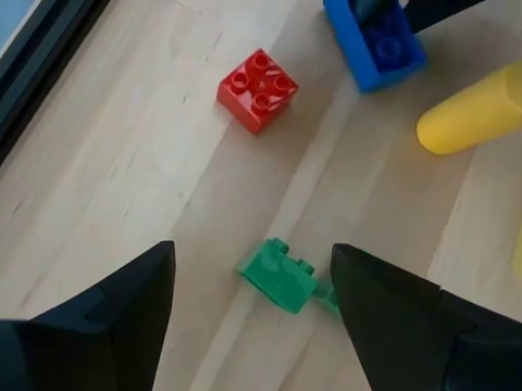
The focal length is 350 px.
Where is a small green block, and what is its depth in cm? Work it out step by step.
Pixel: (277, 275)
Edges: (255, 253), (309, 298)
Span in pixels = sqrt((309 - 255)^2 + (298 - 253)^2) = 70 px
Actual span: about 3.2 cm
Depth = focal length * actual span / span in pixels = 350 * 3.2 / 70 = 16.0 cm
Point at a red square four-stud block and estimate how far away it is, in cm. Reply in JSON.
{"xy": [259, 89], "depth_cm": 19.2}
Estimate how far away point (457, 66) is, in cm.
22.6
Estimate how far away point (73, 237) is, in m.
0.19
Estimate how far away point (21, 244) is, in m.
0.19
